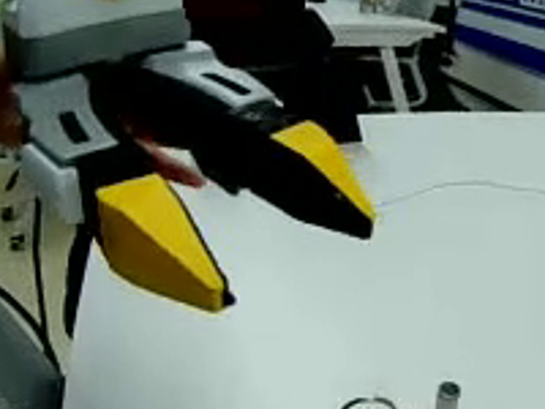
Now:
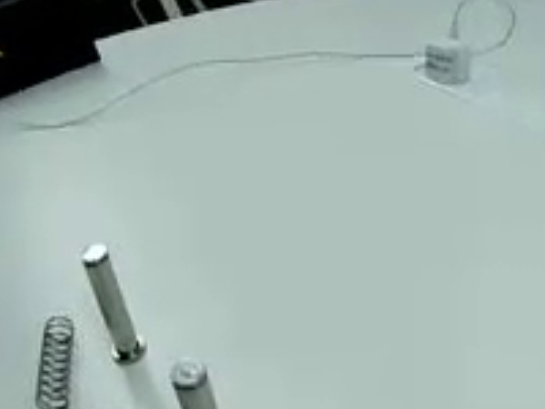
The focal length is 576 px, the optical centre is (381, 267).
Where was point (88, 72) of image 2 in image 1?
[353, 151]
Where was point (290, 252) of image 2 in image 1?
out of view
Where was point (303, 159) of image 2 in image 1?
out of view
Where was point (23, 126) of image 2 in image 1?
hidden
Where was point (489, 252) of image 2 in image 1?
out of view
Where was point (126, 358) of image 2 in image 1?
out of view
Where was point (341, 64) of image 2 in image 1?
out of view
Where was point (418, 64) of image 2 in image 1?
out of view
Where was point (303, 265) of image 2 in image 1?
out of view
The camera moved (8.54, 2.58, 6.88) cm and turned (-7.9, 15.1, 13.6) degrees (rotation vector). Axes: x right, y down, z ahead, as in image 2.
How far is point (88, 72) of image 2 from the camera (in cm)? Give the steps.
Match in image 1: (353, 151)
Lens distortion: too large to triangulate
Depth ~ 61.7 cm
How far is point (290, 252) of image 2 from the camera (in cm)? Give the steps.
Match in image 1: out of view, so can't triangulate
Depth ~ 31.4 cm
